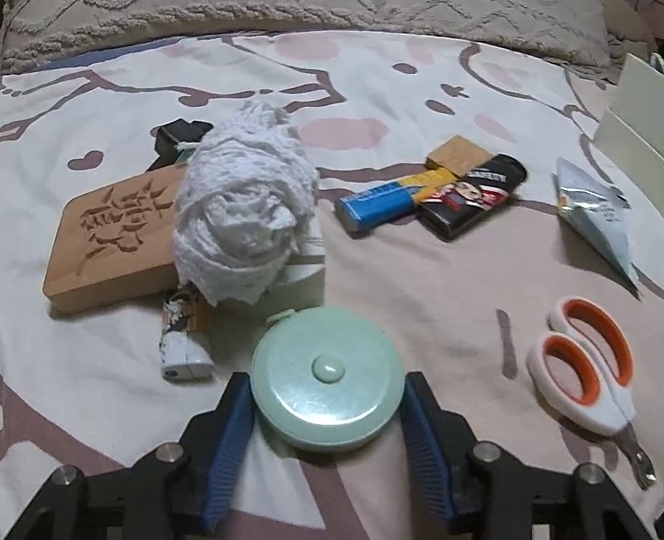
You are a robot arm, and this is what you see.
In camera coordinates, pixel x=119, y=173 has a depth of 193 millimeters.
Pixel x=64, y=403 and pixel x=196, y=496 differ in depth, and the closer of them is pixel x=196, y=496.
Pixel x=367, y=259 lies at roughly 166 millimeters from the camera.
Seen from the camera, pixel x=117, y=379 lies at a depth of 109 millimeters.
From the viewpoint of this photo, pixel x=478, y=109 is 286 millimeters away.
The distance between the lens and pixel x=415, y=313 is 146 millimeters.
